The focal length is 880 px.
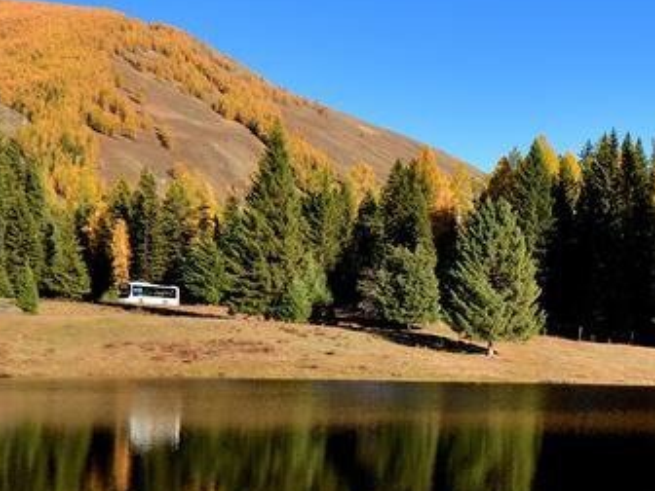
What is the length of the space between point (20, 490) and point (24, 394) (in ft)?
79.5

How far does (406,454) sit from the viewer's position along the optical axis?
3324cm

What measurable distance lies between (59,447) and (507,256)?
50.1m

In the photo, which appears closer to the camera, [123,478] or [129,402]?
[123,478]

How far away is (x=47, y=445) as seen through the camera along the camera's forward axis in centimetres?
3097

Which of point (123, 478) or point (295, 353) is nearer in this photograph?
point (123, 478)

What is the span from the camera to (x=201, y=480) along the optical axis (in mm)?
26530

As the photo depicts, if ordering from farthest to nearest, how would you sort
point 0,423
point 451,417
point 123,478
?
1. point 451,417
2. point 0,423
3. point 123,478

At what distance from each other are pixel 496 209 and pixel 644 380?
2078 cm

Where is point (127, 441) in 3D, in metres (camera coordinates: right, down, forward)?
(-7.70, 7.56, 32.95)

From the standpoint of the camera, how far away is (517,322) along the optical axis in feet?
238

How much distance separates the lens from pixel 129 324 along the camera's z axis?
71.7 m

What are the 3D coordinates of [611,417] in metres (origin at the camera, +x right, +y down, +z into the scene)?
(14.11, 8.80, 46.05)

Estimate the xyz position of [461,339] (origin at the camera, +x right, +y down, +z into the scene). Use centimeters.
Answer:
(1121, 825, 7727)

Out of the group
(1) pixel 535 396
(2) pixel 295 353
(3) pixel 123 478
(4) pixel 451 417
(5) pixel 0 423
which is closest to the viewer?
(3) pixel 123 478

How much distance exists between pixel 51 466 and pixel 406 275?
5360 cm

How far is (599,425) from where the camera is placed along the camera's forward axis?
43.0 meters

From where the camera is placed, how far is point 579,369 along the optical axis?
6875 cm

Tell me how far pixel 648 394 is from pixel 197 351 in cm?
3071

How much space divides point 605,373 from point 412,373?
1493 cm

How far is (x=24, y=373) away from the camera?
57.2m

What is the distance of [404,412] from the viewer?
46.2 m
